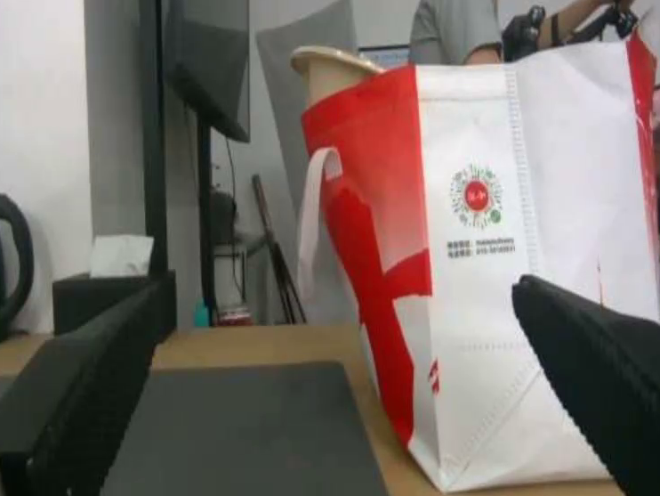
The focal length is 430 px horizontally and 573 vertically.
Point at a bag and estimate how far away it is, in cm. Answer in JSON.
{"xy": [460, 182], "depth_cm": 37.6}
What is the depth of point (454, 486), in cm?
38.2
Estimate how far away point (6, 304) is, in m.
0.84
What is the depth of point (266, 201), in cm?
304.8
